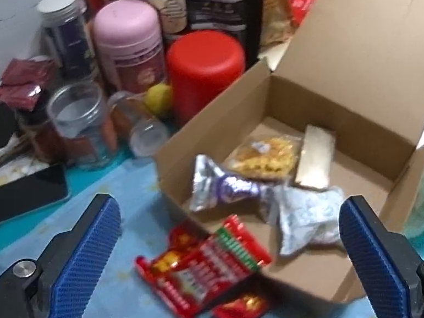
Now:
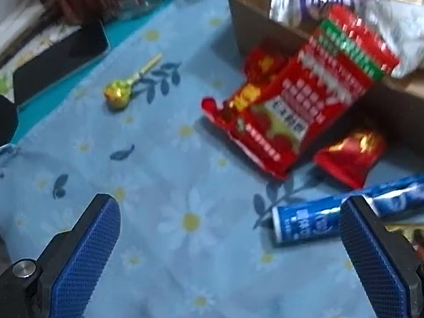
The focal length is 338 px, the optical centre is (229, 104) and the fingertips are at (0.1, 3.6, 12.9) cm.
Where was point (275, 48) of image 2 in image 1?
[192, 229]
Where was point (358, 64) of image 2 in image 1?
[241, 259]
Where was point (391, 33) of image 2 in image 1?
[287, 218]
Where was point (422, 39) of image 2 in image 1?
[311, 225]
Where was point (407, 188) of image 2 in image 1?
out of view
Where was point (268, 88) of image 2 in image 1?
[184, 259]
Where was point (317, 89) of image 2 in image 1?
[213, 270]
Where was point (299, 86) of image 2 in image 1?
[202, 265]
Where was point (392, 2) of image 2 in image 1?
[294, 190]
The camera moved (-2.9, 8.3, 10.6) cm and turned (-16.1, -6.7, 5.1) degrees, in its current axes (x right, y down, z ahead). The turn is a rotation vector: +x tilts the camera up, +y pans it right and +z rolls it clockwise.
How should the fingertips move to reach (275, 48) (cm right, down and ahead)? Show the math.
In image 1: (192, 229)
Lens distortion: too large to triangulate
Depth by eye ≈ 27.9 cm
Right of the camera = (x − centre x) × depth / focal length = (275 − 229) × 27.9 / 338 = 3.8 cm
Down from the camera = (y − centre y) × depth / focal length = (48 − 104) × 27.9 / 338 = -4.6 cm
Offset = (right, down, depth) − fingertips = (3.8, -4.6, 27.9) − (0.1, 3.6, 12.9) = (3.7, -8.2, 15.0) cm
Would the fingertips close on that exact spot? no
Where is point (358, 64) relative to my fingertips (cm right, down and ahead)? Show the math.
In image 1: (241, 259)
Lens distortion: too large to triangulate
Depth by eye ≈ 21.2 cm
Right of the camera ≈ 8.6 cm
Down from the camera ≈ -2.7 cm
Offset = (right, down, depth) − fingertips = (8.6, -2.7, 21.2) − (0.1, 3.6, 12.9) = (8.5, -6.3, 8.3) cm
Would the fingertips close on that exact spot? no
